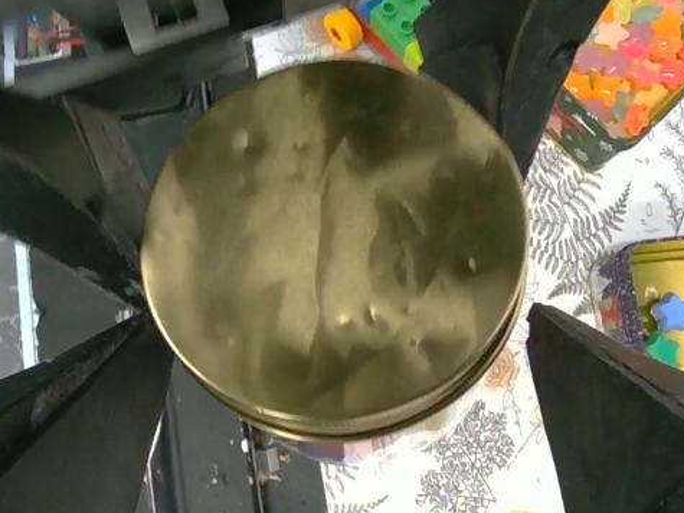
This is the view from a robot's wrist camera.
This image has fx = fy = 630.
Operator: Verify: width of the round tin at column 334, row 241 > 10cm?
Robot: No.
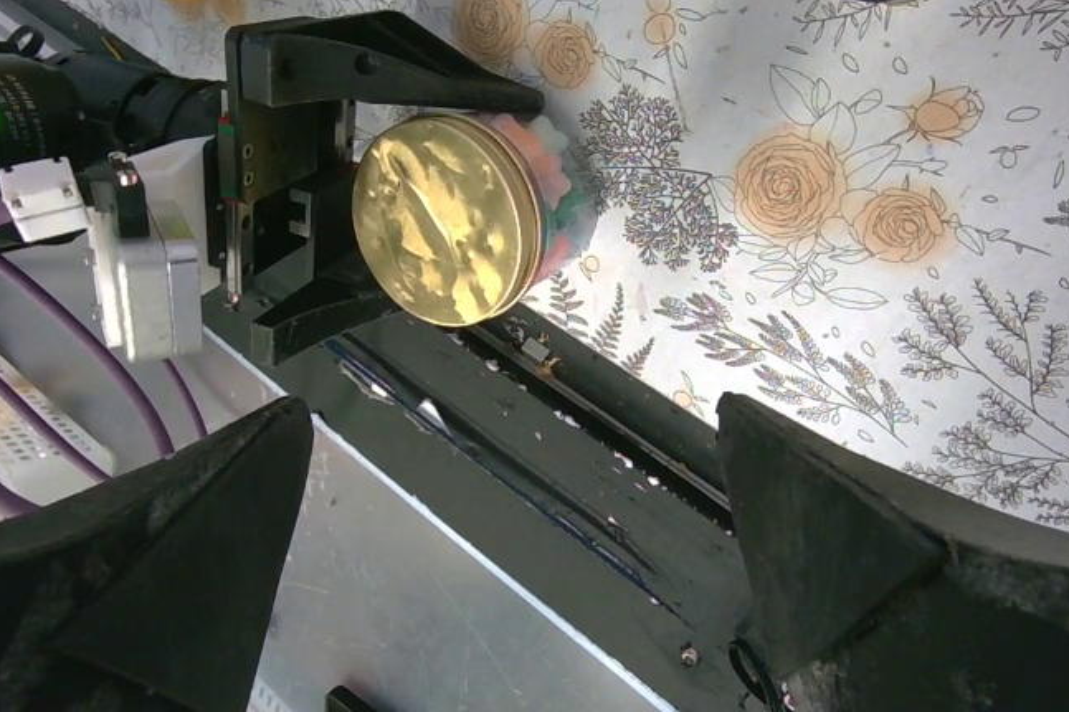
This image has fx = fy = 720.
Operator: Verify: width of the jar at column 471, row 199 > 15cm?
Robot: No.
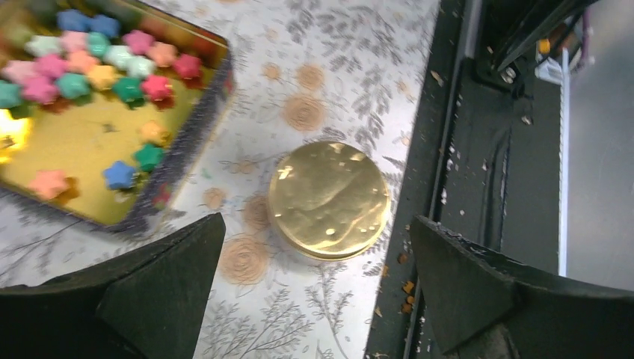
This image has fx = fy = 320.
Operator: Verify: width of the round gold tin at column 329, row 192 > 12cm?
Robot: No.
